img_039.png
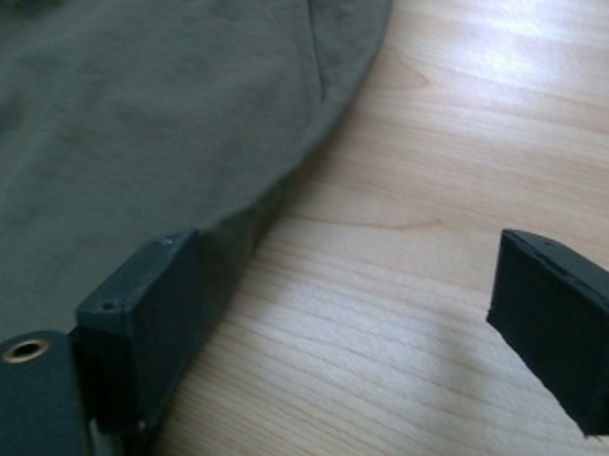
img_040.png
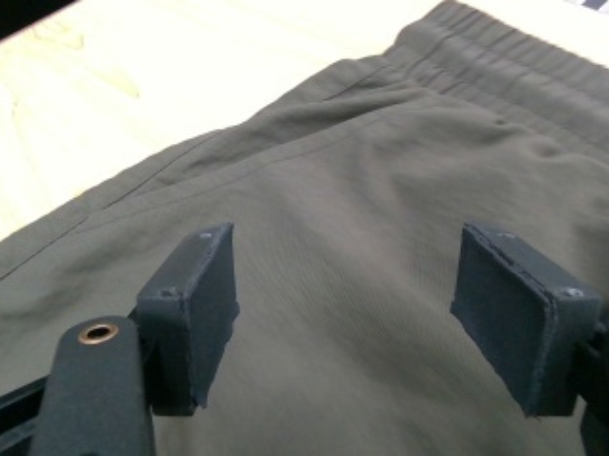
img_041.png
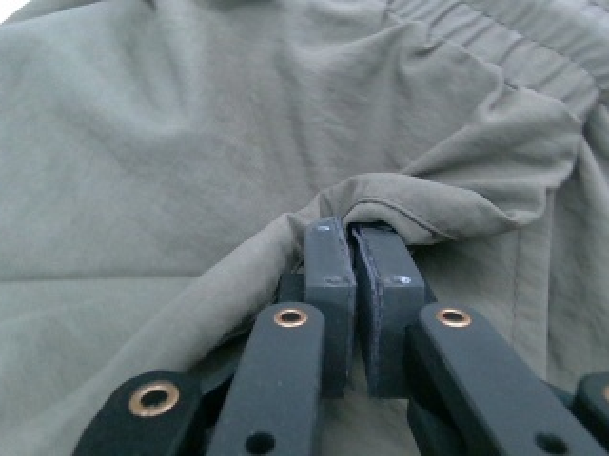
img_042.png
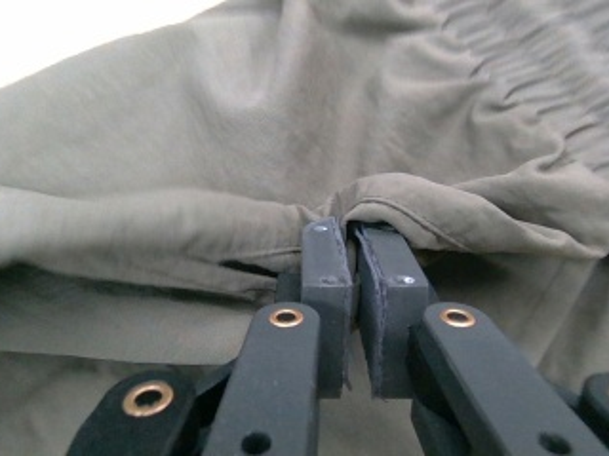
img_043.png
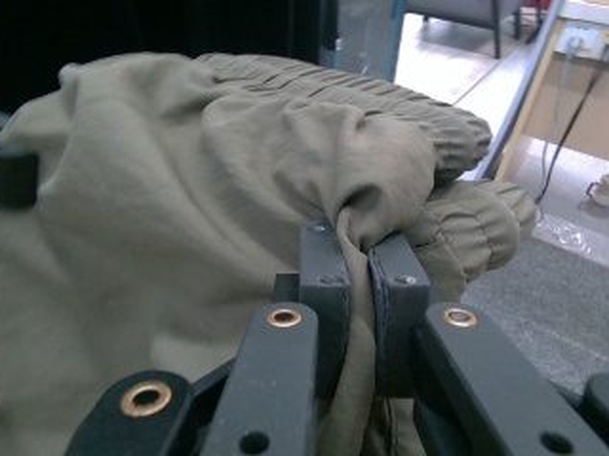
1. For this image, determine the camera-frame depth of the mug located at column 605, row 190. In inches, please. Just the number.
61.7
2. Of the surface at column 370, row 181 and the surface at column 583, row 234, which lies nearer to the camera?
surface at column 370, row 181
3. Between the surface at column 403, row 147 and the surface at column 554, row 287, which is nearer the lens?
surface at column 403, row 147
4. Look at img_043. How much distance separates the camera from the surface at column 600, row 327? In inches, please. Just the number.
45.8
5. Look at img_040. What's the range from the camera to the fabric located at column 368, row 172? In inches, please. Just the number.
6.9
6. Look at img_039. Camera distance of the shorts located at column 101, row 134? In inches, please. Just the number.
6.5
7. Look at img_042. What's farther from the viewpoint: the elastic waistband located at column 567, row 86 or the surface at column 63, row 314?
elastic waistband located at column 567, row 86
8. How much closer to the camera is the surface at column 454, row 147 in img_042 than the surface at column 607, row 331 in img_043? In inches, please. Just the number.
38.3
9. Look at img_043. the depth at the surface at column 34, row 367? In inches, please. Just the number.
6.6
